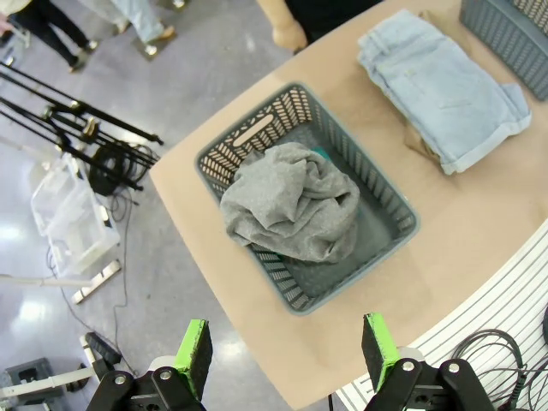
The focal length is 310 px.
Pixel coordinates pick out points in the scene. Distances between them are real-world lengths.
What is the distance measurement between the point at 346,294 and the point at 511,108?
0.480 meters

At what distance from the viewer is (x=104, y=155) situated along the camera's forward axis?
5.006ft

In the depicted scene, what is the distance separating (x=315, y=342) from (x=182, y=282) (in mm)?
1103

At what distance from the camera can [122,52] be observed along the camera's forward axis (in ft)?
5.763

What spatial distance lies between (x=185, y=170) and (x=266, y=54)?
1.164m

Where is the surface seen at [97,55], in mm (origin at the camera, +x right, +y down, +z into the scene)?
(-1276, -1131, 1827)

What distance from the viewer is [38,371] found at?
151.4 cm

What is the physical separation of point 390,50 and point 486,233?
38.2cm

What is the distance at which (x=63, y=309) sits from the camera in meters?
1.657

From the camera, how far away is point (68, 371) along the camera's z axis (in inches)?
62.62

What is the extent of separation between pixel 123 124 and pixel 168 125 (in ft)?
0.936

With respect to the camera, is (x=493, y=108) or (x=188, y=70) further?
(x=188, y=70)

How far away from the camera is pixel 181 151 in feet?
2.046

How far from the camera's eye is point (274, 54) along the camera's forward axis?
1.489 meters

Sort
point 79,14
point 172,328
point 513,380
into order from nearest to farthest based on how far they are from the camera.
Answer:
point 513,380 < point 172,328 < point 79,14

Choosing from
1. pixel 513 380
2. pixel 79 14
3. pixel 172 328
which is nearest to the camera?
pixel 513 380

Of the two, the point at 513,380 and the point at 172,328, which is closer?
the point at 513,380

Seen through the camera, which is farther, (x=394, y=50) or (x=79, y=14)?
(x=79, y=14)

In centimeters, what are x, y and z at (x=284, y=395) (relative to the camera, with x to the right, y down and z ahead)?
(2.4, 34.4, 50.9)

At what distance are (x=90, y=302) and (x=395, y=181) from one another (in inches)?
71.12

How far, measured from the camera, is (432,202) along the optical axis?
0.509 m

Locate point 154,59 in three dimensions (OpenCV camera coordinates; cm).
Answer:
(-72.3, -92.8, 167.4)

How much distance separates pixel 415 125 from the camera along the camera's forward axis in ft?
1.572
